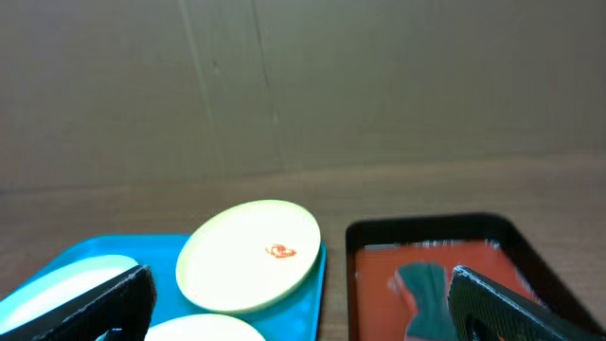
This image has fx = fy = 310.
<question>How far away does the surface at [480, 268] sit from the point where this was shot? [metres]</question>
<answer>0.335 m</answer>
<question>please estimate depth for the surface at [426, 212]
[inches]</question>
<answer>18.0 in</answer>
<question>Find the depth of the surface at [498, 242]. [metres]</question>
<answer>0.358 m</answer>
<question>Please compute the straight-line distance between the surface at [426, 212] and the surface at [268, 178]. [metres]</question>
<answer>0.328 m</answer>
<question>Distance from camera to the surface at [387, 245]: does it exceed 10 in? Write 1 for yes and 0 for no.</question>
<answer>1</answer>
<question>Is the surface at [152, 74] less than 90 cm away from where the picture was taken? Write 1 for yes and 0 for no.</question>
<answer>1</answer>
